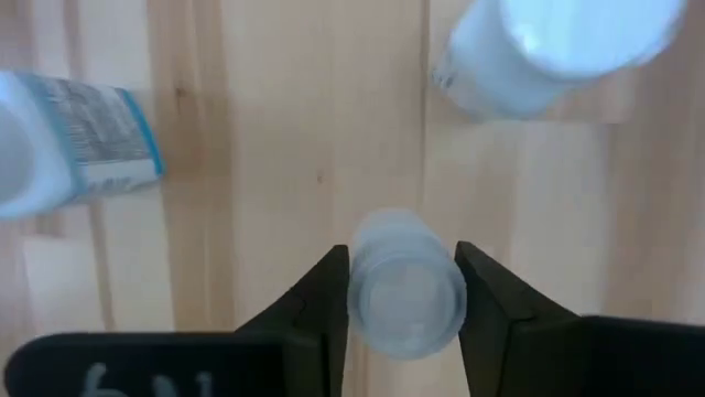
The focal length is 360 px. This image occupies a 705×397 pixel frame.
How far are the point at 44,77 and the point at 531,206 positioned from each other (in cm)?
21.7

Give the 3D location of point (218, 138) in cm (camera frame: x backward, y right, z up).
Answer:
(-18.0, -7.1, 3.1)

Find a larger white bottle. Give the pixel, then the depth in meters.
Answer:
(551, 50), 0.085 meters

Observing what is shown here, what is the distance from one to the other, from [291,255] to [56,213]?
0.14 m

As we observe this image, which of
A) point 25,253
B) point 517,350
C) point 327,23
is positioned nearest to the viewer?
point 517,350

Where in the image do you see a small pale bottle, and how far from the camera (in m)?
(404,288), 0.090 m

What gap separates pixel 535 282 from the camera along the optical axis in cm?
18.1

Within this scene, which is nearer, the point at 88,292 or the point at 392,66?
the point at 392,66

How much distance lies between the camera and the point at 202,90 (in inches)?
6.94

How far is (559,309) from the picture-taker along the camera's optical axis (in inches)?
2.63

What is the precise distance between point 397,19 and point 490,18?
86 mm

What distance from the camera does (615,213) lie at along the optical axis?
0.559 ft

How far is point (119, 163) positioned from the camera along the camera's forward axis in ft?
0.52

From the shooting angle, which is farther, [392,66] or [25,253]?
[25,253]

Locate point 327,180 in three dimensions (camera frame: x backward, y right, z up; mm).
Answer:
(-180, -16, 10)

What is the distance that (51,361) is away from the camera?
35 mm

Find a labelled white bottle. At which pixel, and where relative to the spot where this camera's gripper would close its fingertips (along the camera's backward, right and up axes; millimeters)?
(66,137), offset (-25, -122, 43)

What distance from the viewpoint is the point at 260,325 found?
0.06m

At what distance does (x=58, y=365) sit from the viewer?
35mm

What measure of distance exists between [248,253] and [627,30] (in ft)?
0.58
